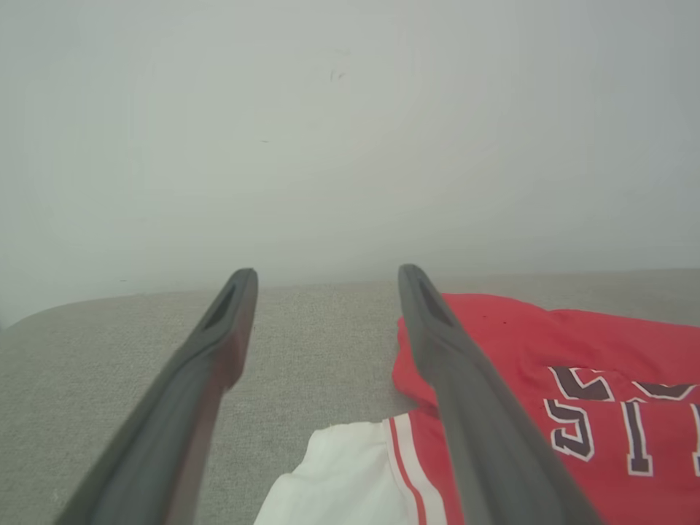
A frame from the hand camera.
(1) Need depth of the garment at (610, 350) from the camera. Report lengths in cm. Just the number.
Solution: 30.0
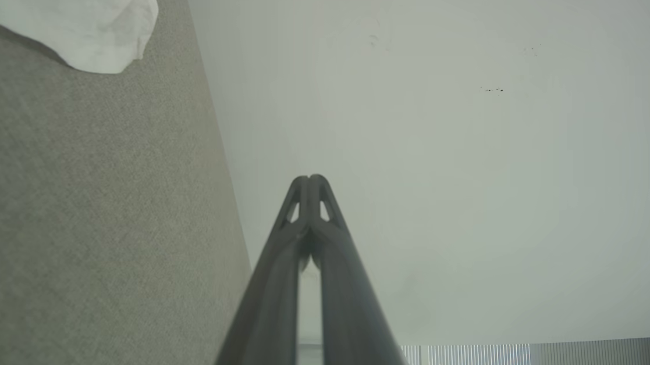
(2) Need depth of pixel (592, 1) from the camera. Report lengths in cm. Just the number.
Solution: 45.9
